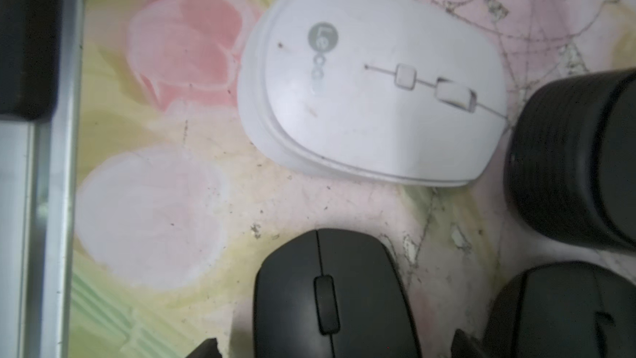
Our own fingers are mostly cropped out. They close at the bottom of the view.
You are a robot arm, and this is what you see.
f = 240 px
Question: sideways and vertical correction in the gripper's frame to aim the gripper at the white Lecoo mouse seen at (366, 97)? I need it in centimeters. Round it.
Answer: right 1cm / up 8cm

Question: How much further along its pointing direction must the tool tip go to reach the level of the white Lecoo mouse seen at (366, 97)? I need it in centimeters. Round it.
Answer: roughly 2cm

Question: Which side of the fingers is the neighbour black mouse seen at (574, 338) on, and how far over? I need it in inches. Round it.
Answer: right 3in

